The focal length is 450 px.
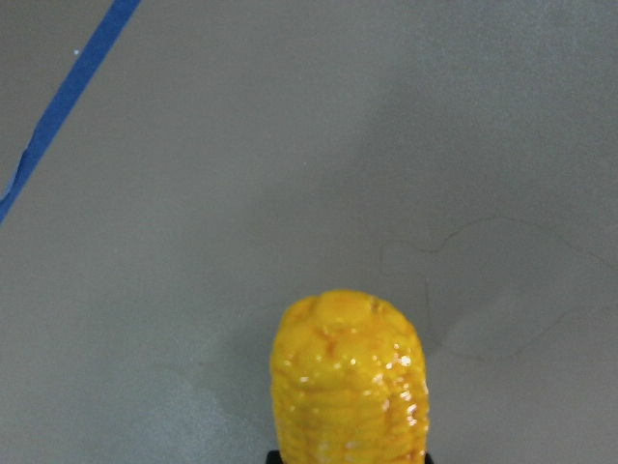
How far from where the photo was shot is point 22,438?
9.12 inches

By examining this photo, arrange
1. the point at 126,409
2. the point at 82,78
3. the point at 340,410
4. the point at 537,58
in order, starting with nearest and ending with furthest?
the point at 340,410, the point at 537,58, the point at 82,78, the point at 126,409

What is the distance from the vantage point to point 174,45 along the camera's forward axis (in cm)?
19.3

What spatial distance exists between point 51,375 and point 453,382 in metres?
0.20

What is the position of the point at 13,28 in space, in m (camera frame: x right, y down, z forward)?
(-0.133, -0.091, 0.199)

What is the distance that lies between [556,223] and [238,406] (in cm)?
16.7

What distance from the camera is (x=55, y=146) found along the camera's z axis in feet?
0.68

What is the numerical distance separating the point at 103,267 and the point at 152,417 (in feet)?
0.26

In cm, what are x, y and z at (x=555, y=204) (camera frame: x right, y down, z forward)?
(10.3, -1.1, 18.7)

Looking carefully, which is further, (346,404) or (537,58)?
(537,58)

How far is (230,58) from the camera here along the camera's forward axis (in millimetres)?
191

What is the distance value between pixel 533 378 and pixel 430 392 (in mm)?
46

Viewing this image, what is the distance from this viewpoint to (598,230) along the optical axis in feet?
0.61

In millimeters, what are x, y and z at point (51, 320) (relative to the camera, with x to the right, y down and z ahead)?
(-128, 45, 221)

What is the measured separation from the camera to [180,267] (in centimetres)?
20.9

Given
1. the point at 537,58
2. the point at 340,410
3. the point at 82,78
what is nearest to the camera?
the point at 340,410

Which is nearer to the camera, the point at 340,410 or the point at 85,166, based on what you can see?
the point at 340,410

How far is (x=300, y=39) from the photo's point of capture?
0.19m

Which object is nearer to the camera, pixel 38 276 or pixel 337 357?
pixel 337 357

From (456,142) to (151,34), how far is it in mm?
139

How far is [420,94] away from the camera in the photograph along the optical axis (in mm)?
185

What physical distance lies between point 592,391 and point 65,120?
268mm

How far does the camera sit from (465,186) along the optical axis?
0.620ft
